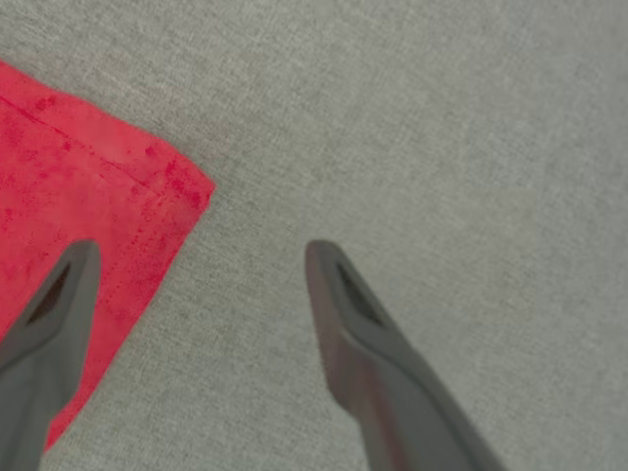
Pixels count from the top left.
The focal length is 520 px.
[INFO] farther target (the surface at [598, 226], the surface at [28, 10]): the surface at [598, 226]
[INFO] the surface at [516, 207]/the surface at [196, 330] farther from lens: the surface at [516, 207]
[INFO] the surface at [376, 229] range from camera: 22.1 cm
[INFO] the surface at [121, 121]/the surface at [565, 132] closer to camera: the surface at [121, 121]
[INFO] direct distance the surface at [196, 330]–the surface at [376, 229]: 8.3 cm
